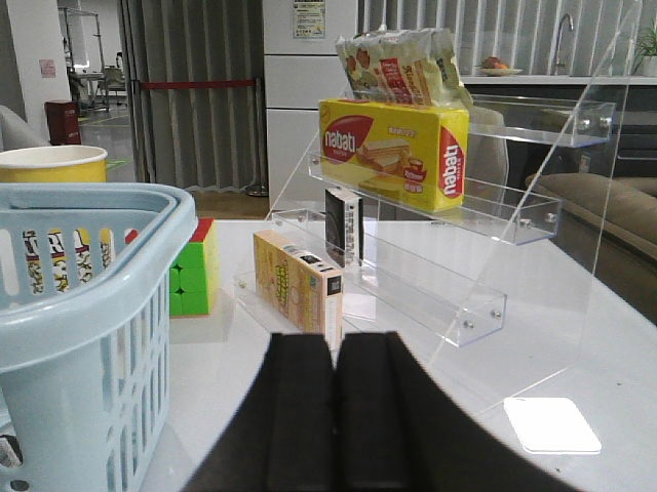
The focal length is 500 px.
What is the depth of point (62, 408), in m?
0.226
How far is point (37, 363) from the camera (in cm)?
19.6
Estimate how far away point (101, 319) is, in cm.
21.0
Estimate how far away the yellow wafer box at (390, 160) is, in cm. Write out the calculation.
Physical size ≈ 9.2 cm
Opposite edges: (388, 197), (394, 105)
Size in the image = √((394 - 388)² + (197 - 105)²) = 92 px
Distance from the camera = focal length × physical size / size in the image = 500 × 9.2 / 92 = 50.0 cm
